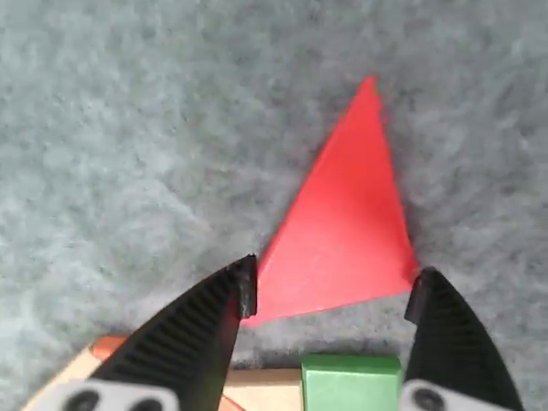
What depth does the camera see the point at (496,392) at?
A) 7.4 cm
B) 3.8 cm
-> A
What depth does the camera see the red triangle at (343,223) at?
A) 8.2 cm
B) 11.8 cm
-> B
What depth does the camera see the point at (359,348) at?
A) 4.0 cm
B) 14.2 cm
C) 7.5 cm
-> B
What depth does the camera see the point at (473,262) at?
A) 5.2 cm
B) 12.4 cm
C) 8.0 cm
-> B
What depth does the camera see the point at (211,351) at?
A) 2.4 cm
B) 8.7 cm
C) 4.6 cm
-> B
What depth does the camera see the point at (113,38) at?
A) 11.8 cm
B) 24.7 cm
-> A
